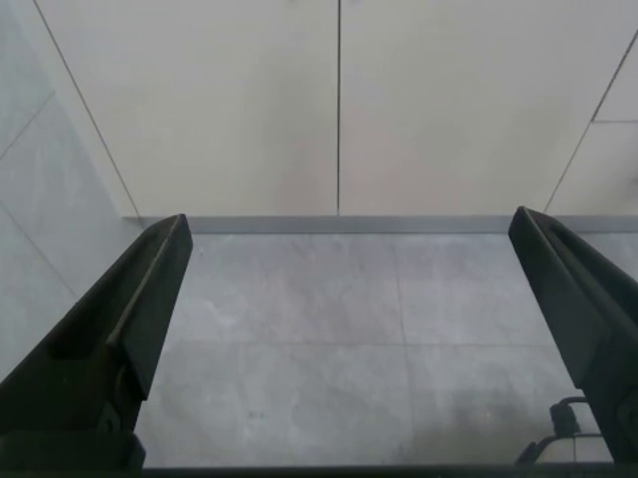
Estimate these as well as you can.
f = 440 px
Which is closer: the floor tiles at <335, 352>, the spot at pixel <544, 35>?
The spot at pixel <544, 35>, I think.
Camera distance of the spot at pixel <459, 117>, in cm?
Around 73.2cm.
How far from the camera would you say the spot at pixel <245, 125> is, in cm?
About 74.6cm from the camera.
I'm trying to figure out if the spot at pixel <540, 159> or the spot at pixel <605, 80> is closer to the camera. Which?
That's the spot at pixel <605, 80>.
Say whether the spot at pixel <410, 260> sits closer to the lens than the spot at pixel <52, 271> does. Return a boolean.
False
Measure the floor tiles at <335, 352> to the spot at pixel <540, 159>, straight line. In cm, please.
approx 52.9cm
